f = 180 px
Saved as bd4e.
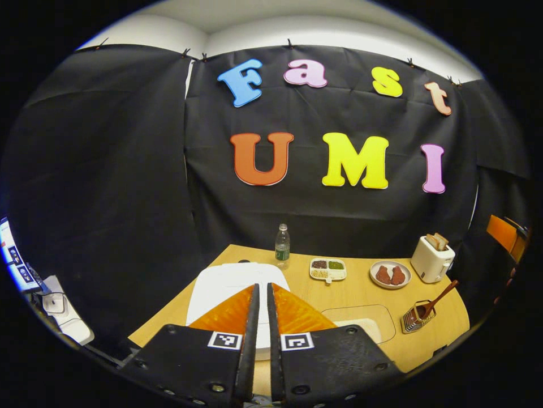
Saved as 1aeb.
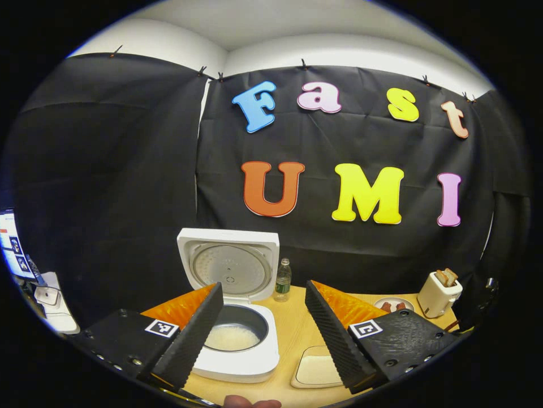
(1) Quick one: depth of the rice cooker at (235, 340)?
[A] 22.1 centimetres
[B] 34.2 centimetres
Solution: [B] 34.2 centimetres
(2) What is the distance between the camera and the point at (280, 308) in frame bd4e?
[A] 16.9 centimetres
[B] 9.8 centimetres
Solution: [B] 9.8 centimetres
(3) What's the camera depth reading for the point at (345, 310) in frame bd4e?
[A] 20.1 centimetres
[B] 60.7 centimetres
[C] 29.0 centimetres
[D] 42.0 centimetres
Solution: [D] 42.0 centimetres
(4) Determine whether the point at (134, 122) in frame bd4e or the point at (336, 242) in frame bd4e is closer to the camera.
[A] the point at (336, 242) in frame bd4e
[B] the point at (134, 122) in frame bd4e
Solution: [B] the point at (134, 122) in frame bd4e
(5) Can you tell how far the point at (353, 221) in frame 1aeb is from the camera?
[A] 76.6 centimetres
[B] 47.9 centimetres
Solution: [A] 76.6 centimetres
